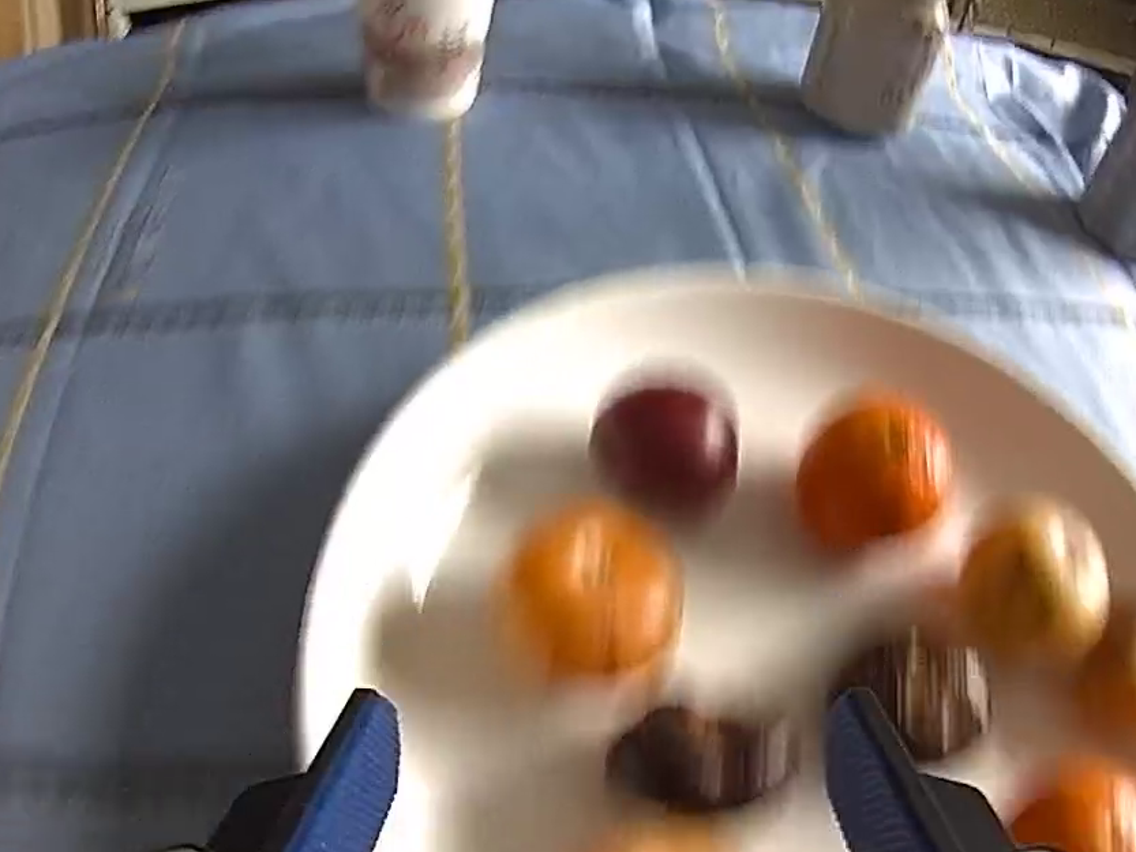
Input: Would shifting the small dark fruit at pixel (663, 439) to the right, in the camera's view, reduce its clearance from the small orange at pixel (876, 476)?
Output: yes
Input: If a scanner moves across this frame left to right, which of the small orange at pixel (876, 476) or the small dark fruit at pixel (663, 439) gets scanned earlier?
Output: the small dark fruit
